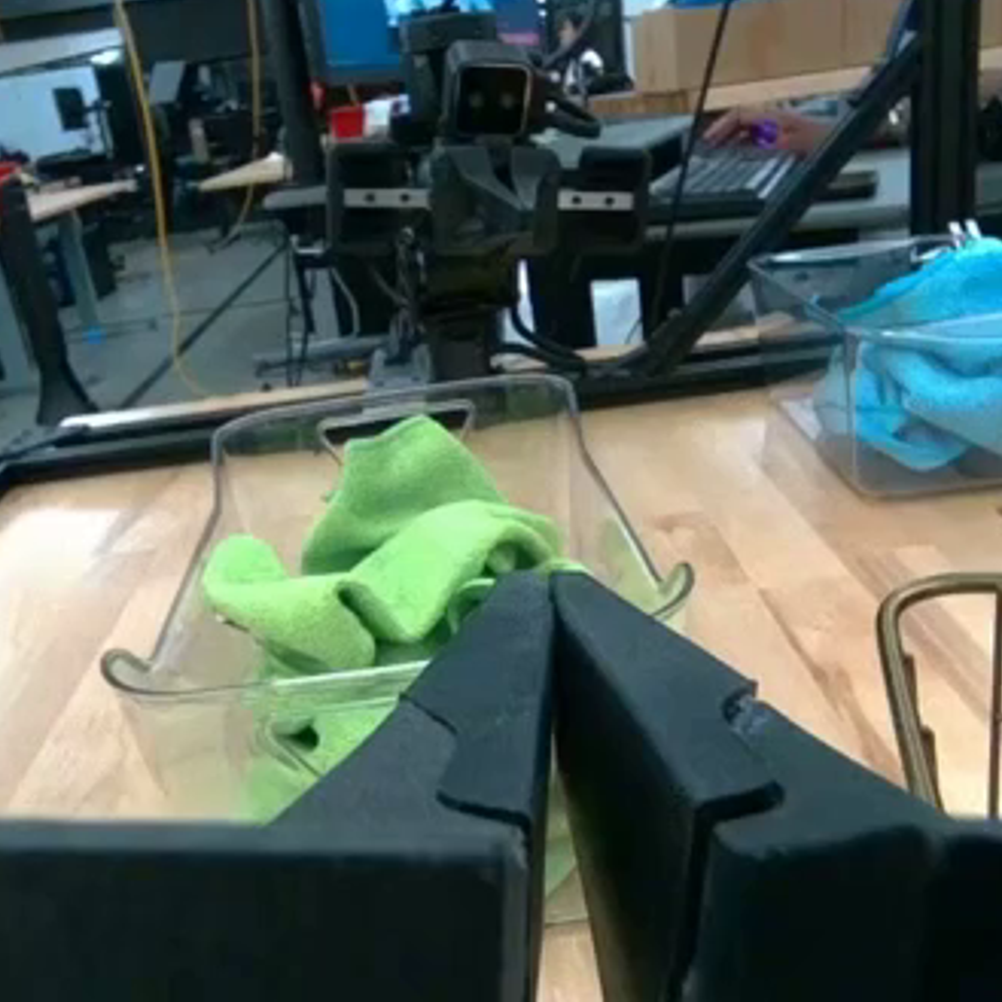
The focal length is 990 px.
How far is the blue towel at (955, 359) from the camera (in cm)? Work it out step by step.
Real span ≈ 11.1 cm
Edges: (946, 253), (964, 450)
Span in the image = √((964 - 946)² + (450 - 253)²) = 198 px
Distance = focal length · real span / span in the image = 990 · 11.1 / 198 = 55.5 cm
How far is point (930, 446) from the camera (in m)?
0.542
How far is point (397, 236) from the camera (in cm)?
60.0
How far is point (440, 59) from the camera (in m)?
0.613
